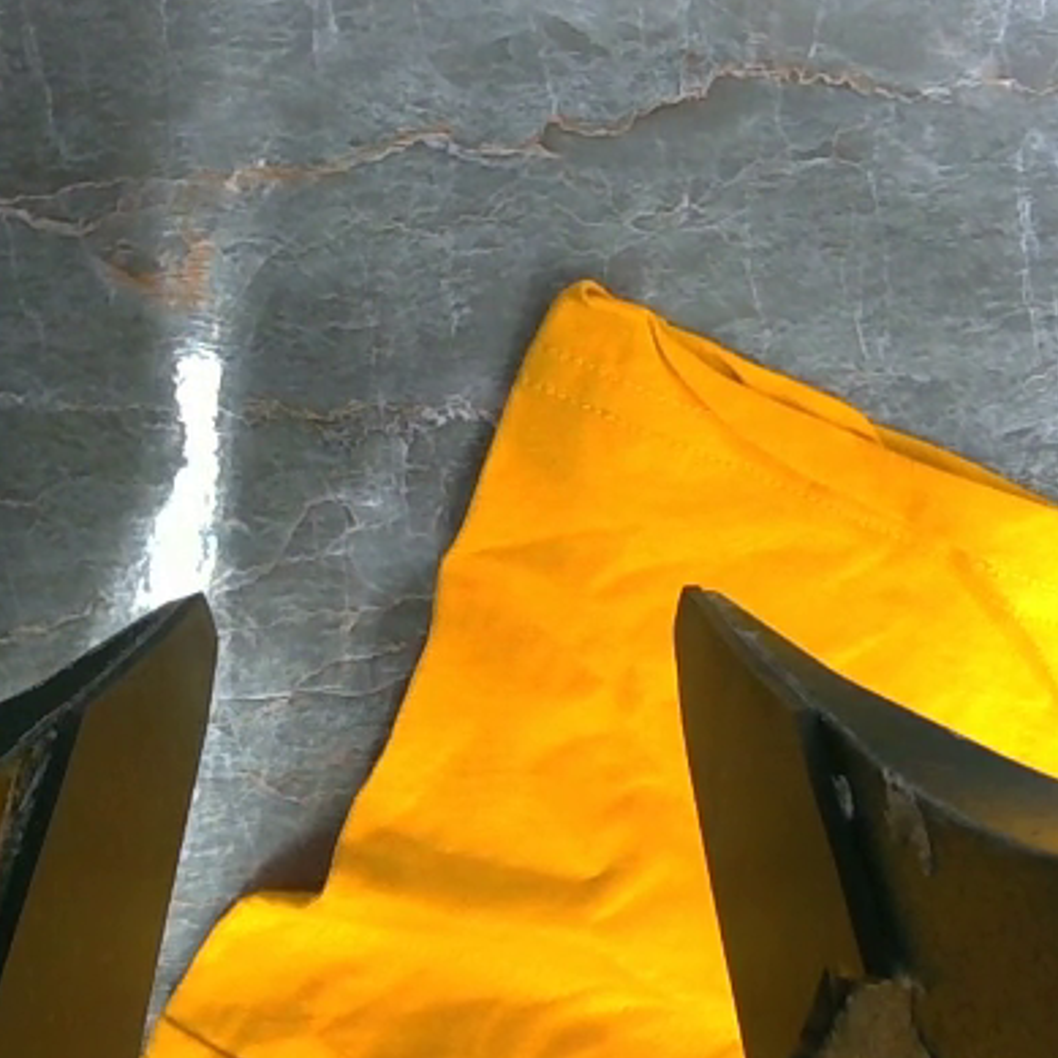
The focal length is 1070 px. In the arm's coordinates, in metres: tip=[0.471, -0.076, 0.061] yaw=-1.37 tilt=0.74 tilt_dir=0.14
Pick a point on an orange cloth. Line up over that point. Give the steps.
Orange cloth: at (501, 966)
Where the gripper would land: (432, 554)
Gap right in the picture ≈ 0.012 m
Gap up in the picture ≈ -0.081 m
Picture right, in the arm's axes = (cos(yaw), sin(yaw)) = (cos(-1.37), sin(-1.37)) = (0.199, -0.980)
Picture up, in the arm's axes = (-sin(yaw), cos(yaw)) = (0.980, 0.199)
Move = gap right × picture right + gap up × picture up = 0.012 × (0.199, -0.980) + (-0.081) × (0.980, 0.199) = (-0.077, -0.028) m
Goal = tip + move = (0.471, -0.076) + (-0.077, -0.028) = (0.394, -0.104) m
Length of the move = √((-0.077)² + (-0.028)²) = 0.082 m
Lined up before the move (within 0.02 m)? 0.082 ≥ 0.02, so no
